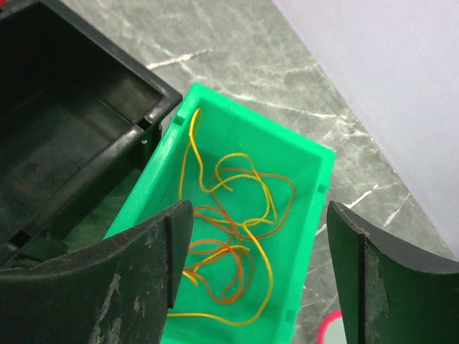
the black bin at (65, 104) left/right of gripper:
left
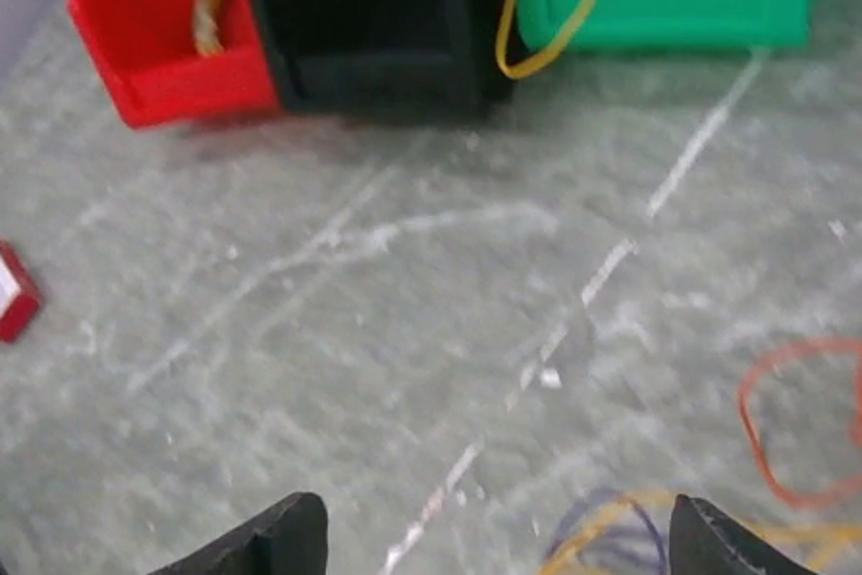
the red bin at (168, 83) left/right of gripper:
left
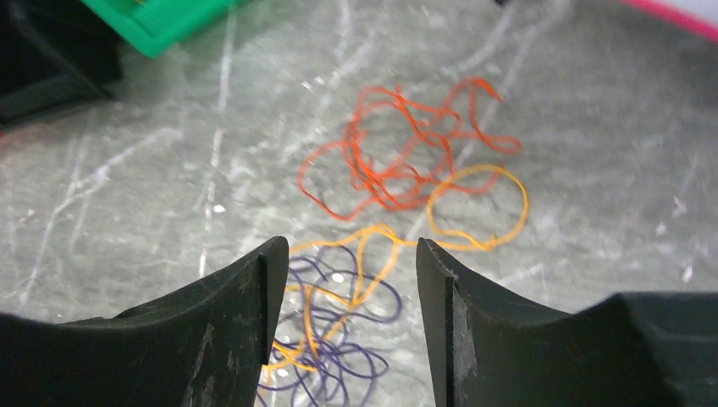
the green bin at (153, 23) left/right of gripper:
left
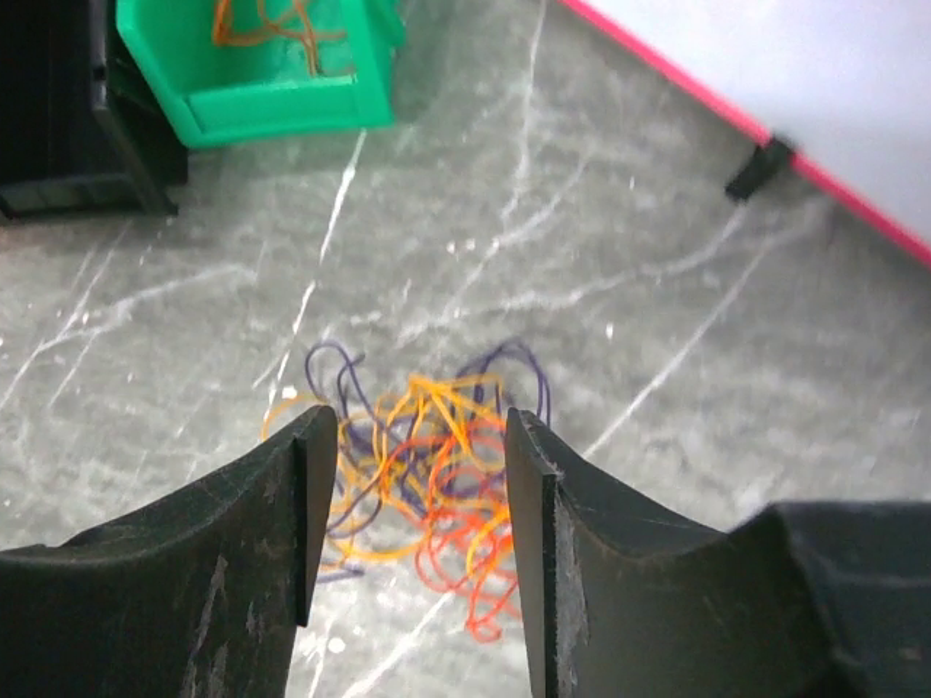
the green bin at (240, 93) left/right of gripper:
left
